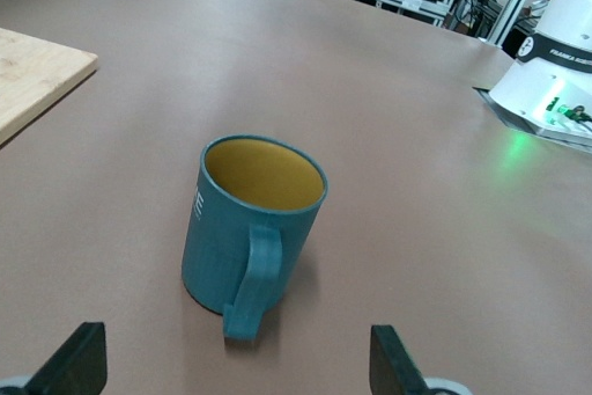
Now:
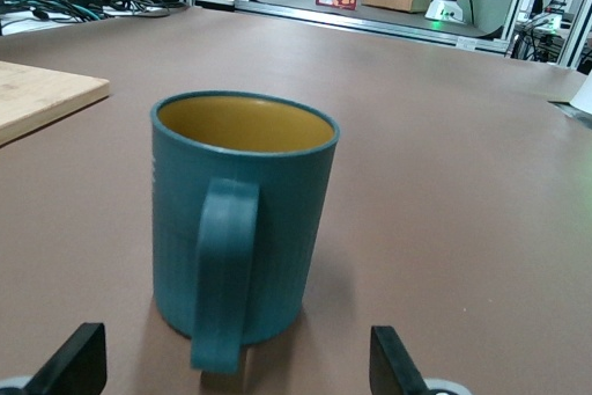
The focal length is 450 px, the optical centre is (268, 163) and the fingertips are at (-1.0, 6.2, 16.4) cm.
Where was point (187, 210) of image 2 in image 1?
[229, 239]
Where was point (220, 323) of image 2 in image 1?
[249, 312]
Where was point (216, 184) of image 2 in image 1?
[254, 230]
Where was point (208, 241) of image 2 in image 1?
[253, 271]
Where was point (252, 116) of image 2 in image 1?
[269, 163]
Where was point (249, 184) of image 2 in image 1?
[274, 229]
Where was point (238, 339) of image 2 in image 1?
[259, 321]
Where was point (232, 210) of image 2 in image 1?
[268, 250]
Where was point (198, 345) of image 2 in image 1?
[232, 324]
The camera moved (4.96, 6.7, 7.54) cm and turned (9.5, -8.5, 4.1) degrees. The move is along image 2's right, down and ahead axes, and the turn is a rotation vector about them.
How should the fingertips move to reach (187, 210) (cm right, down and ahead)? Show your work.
Match in image 1: (229, 239)
Lens distortion: small
Without the rotation = (229, 239) rotated by (-9.5, 8.5, -4.1) degrees = (304, 319)
Disparity in x = 304 − 187 = 117 px
Pixels from centre = 304 − 268 = 36 px
Depth = (focal length × move right − pixels from centre × move ahead) / disparity = (450 × 4.96 − 36 × 7.54) / 117 = (2232 − 271.44) / 117 = 1960.56 / 117 = 16.8 cm
Right of the camera = (x − centre x) × depth / focal length = (187 − 268) × 16.8 / 450 = -3.0 cm
Down from the camera = (y − centre y) × depth / focal length = (210 − 163) × 16.8 / 450 = 1.8 cm
From the fingertips = (right, down, depth) − fingertips = (-3.0, 1.8, 16.8) − (-1.0, 6.2, 16.4) = (-2.0, -4.4, 0.4) cm
Between the fingers? no
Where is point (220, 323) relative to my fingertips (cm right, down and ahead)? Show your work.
Match in image 1: (249, 312)
Lens distortion: small
Without the rotation = (249, 312) rotated by (-9.5, 8.5, -4.1) degrees = (332, 400)
Disparity in x = 332 − 220 = 112 px
Pixels from centre = 332 − 268 = 64 px
Depth = (focal length × move right − pixels from centre × move ahead) / disparity = (450 × 4.96 − 64 × 7.54) / 112 = (2232 − 482.56) / 112 = 1749.44 / 112 = 15.6 cm
Right of the camera = (x − centre x) × depth / focal length = (220 − 268) × 15.6 / 450 = -1.7 cm
Down from the camera = (y − centre y) × depth / focal length = (323 − 163) × 15.6 / 450 = 5.5 cm
From the fingertips = (right, down, depth) − fingertips = (-1.7, 5.5, 15.6) − (-1.0, 6.2, 16.4) = (-0.7, -0.7, -0.8) cm
Between the fingers? yes
